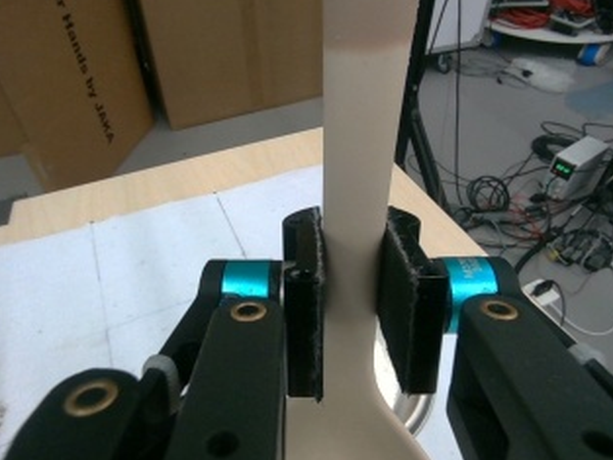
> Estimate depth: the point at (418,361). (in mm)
It's 80 millimeters away.
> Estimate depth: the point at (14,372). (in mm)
Looks like 310 millimeters.
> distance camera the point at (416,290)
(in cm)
7.5 centimeters, roughly.
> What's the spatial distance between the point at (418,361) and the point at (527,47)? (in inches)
approx 113.5 inches
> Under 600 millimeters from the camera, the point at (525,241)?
no
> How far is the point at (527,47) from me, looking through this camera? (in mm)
Somewhere near 2443 millimeters.
